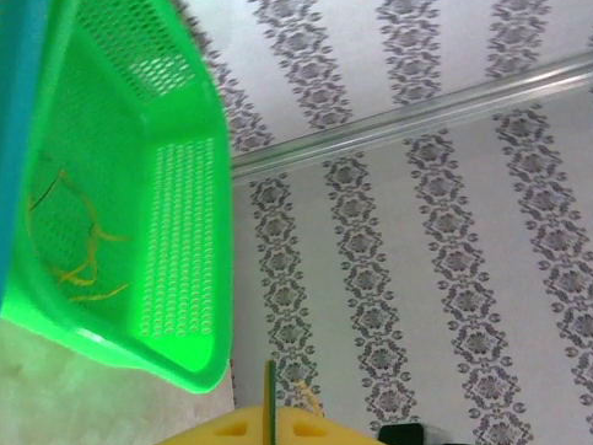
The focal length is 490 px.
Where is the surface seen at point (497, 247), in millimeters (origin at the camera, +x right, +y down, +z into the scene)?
(286, 37, 703)

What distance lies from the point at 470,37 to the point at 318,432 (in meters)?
0.684

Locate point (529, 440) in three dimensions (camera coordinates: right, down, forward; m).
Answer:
(0.298, 0.278, 0.614)

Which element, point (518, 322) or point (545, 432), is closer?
point (545, 432)

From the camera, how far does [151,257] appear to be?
493 millimetres

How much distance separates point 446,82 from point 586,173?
23.4 cm

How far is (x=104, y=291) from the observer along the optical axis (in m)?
0.425

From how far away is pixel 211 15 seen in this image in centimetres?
55.9

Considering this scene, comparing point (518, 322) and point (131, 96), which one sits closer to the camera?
point (131, 96)

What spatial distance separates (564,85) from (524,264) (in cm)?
27.2

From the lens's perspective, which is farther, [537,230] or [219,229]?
[537,230]

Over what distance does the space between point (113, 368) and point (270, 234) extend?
42.5 cm

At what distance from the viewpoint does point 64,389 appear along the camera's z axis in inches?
14.01

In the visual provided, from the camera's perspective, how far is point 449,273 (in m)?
0.711

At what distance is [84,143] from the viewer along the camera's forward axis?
45.3 cm

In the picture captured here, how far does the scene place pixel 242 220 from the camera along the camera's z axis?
0.834m

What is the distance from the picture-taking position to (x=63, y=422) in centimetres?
34.6
